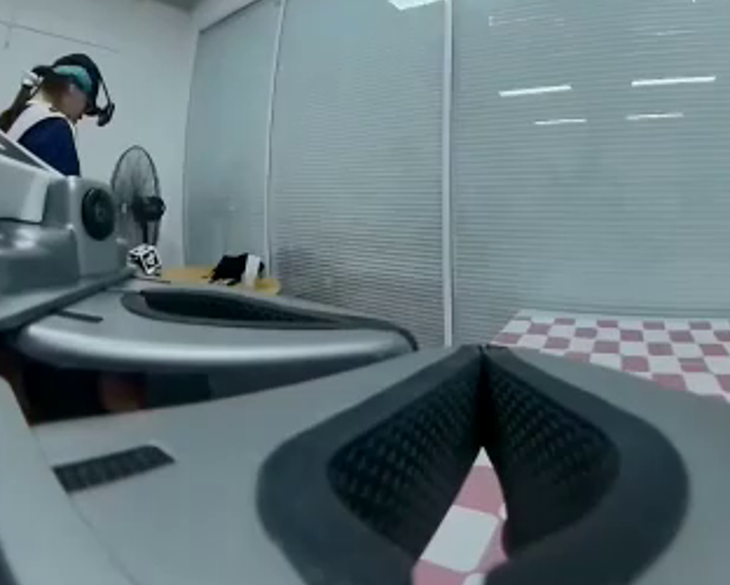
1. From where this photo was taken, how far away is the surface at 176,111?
243cm
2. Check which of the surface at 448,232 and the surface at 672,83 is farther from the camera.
the surface at 448,232
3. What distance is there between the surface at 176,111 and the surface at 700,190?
315cm
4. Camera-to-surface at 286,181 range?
181cm
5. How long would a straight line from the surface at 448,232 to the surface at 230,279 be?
105cm
